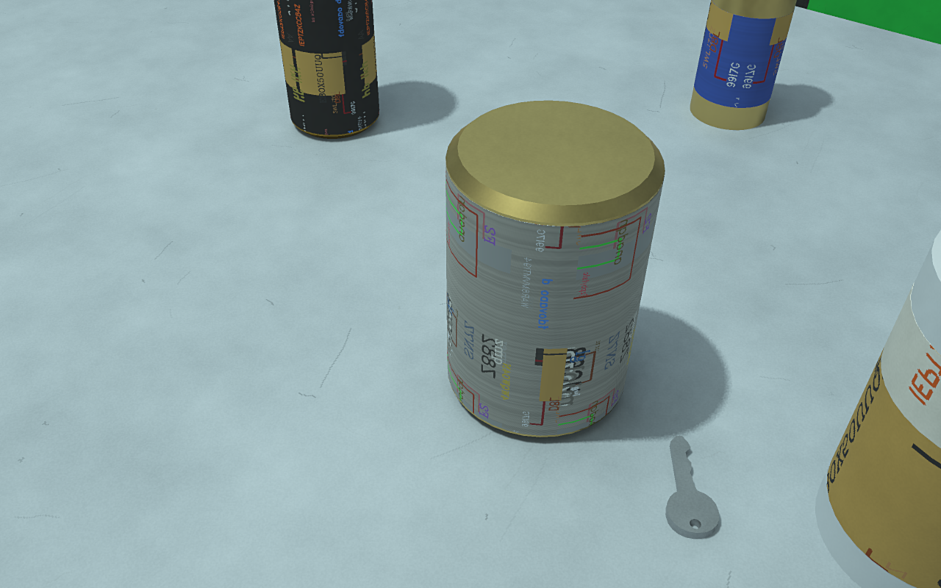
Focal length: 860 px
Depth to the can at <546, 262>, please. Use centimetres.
27.3
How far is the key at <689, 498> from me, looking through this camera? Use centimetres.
30.9
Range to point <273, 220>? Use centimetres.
43.9
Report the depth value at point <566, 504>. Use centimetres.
31.1
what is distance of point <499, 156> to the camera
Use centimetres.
28.3
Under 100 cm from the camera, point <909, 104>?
yes
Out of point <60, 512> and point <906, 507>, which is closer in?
point <906, 507>
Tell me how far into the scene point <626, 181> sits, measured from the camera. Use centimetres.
27.3
